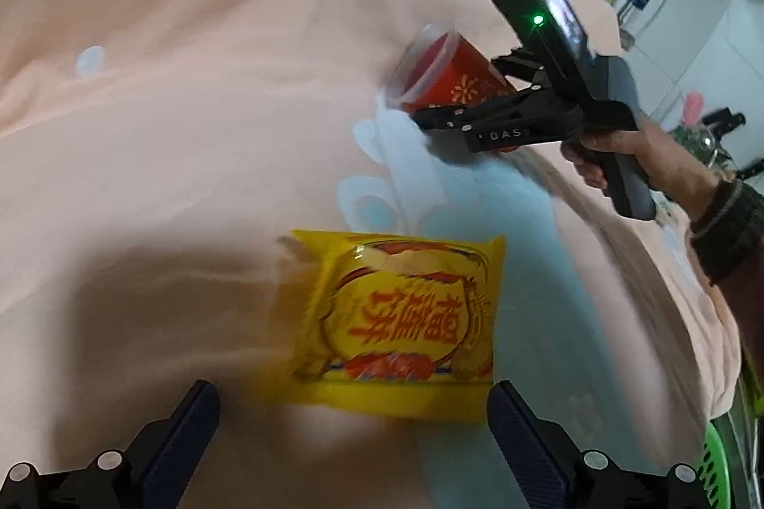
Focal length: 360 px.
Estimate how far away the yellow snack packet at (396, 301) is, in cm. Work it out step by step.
Real size ≈ 6.1 cm
Edge pixels: (391, 415), (399, 236)
Apparent size = sqrt((399 - 391)^2 + (415 - 236)^2) = 179 px
Distance = focal length * real size / apparent size = 360 * 6.1 / 179 = 12.3 cm
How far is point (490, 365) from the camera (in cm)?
13.5
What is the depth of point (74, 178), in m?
0.14
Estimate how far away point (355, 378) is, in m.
0.11
